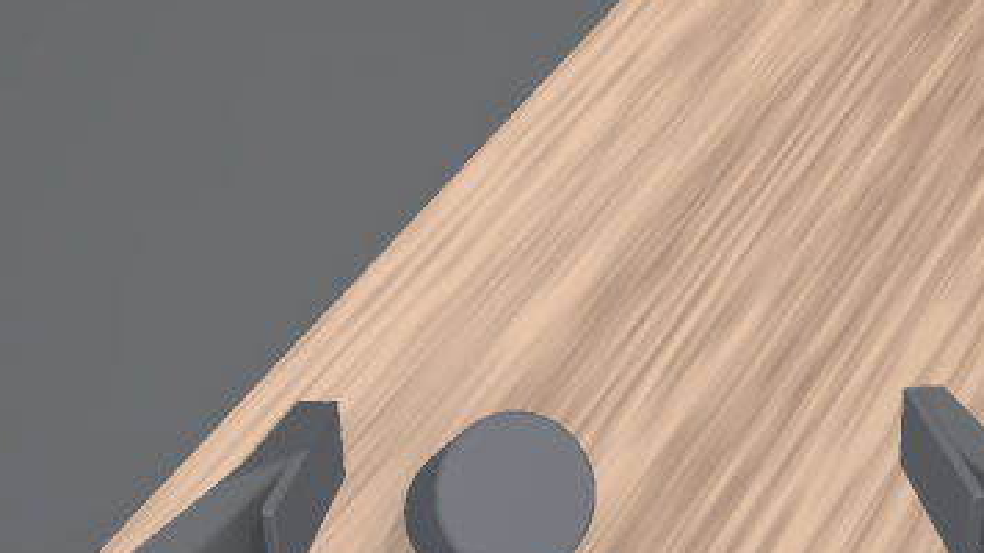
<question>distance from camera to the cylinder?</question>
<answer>Roughly 0.249 m.</answer>
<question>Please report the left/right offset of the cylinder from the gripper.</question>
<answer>Approximately 0.027 m left.</answer>
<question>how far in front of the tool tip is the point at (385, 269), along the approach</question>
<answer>About 0.158 m, forward only.</answer>
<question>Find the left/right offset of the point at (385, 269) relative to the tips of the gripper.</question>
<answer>Probably 0.068 m left.</answer>
